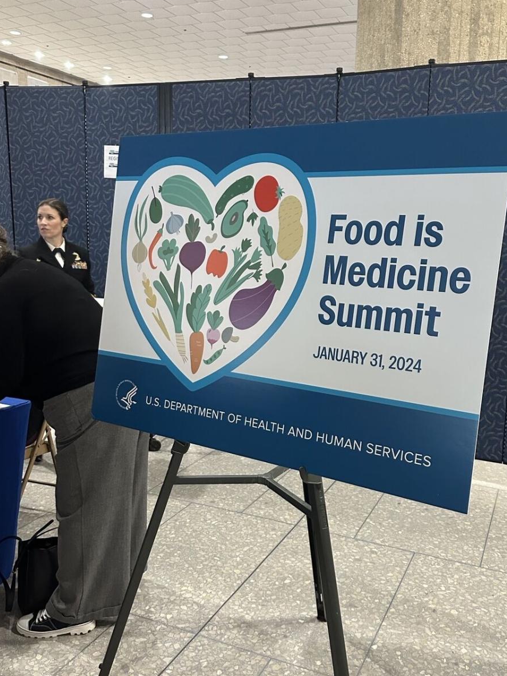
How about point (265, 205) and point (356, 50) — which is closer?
point (265, 205)

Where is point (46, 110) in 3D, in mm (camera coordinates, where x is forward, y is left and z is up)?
(4275, 1453, 1598)

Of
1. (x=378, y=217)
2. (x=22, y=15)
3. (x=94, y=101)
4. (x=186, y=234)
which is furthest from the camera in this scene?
(x=22, y=15)

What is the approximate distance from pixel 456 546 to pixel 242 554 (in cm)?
96

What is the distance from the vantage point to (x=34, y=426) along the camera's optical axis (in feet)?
9.58

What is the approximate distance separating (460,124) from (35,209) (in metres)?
3.88

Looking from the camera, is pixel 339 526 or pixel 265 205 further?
pixel 339 526

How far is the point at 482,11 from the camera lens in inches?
131

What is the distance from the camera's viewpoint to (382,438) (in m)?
1.22

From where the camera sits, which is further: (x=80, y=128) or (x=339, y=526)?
(x=80, y=128)

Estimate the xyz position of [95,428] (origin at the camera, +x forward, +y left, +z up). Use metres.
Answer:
(1.98, 0.51, -0.29)

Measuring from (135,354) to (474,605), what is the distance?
163 centimetres

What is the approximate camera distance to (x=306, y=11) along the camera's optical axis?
8841mm

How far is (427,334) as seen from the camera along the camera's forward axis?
117 cm

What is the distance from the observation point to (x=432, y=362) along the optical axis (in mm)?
1170

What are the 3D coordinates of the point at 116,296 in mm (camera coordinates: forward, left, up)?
(1655, 372, 113)

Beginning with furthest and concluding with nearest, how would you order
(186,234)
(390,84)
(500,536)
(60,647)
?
(390,84) > (500,536) > (60,647) > (186,234)

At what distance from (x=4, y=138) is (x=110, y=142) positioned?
35.7 inches

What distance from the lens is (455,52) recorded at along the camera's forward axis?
3.39 meters

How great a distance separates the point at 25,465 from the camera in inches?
137

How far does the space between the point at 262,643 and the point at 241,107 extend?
2973mm

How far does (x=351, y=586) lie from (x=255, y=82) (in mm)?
2847

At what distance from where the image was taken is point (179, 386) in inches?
60.0
